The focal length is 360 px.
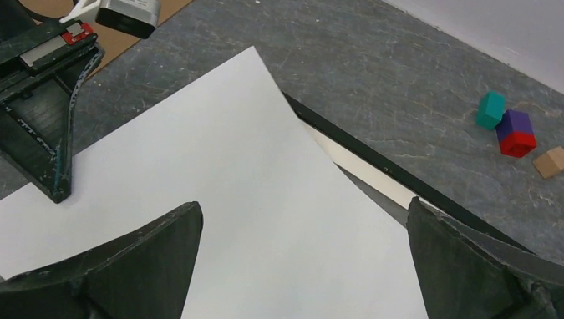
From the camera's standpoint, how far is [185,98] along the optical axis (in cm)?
35.4

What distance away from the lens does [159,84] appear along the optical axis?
18.48 inches

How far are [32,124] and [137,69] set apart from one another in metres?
0.226

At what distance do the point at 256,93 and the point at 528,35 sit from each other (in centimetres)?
47.6

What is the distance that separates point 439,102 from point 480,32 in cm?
18.3

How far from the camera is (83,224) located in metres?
0.298

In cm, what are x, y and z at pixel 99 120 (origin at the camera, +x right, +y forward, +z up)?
(-21.1, 43.4, 4.5)

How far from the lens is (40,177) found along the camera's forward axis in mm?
274

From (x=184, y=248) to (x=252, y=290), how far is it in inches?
9.45

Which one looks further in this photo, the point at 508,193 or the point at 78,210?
the point at 508,193

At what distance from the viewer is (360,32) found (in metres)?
0.571

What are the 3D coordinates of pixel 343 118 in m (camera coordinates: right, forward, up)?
(0.084, 0.482, 0.054)

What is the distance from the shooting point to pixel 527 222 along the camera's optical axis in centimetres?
44.0

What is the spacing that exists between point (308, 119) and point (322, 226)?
14.3 cm

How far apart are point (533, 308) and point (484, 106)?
1.689ft

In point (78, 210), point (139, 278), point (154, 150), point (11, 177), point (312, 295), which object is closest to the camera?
point (139, 278)

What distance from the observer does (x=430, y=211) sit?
122mm

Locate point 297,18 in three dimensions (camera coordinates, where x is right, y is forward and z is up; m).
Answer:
(0.026, 0.566, 0.219)

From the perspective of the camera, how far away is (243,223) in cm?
36.9

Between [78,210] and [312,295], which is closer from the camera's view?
[78,210]

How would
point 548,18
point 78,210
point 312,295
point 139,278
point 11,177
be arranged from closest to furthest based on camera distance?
point 139,278 → point 78,210 → point 312,295 → point 11,177 → point 548,18

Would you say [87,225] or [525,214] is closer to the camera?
[87,225]

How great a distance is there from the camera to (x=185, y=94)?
0.355 metres
